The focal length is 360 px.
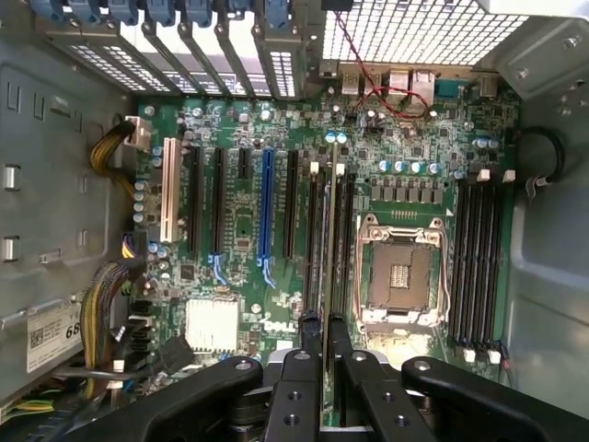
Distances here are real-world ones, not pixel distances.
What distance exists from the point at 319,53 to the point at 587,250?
0.709ft

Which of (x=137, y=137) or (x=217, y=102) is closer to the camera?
(x=137, y=137)

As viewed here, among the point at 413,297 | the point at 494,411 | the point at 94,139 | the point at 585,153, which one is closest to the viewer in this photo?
the point at 494,411

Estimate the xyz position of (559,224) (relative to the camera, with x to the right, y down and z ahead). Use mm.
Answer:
(186, -1, 251)

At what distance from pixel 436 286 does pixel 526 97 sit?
0.158 metres

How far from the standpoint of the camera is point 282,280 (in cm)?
31.3

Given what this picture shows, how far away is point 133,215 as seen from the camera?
0.999 feet

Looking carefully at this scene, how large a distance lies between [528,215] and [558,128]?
0.071 m

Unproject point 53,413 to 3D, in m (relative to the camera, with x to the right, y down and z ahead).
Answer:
(-0.185, 0.146, 0.277)

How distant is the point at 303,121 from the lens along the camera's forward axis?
12.07 inches

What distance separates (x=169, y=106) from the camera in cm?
31.0

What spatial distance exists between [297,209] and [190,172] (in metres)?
0.094

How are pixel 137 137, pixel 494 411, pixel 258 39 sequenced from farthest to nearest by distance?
1. pixel 137 137
2. pixel 258 39
3. pixel 494 411

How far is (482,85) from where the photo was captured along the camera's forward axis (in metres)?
0.277

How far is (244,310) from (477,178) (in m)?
0.222

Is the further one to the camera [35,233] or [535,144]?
[535,144]

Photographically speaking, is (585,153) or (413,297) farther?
(413,297)

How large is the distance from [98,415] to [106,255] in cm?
12.2

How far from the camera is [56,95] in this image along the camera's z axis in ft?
0.726

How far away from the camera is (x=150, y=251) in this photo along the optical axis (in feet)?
1.024

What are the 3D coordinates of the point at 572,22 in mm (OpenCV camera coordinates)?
(136, -99, 175)

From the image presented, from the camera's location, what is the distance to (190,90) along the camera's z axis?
0.970ft

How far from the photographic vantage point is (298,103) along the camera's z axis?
307 millimetres
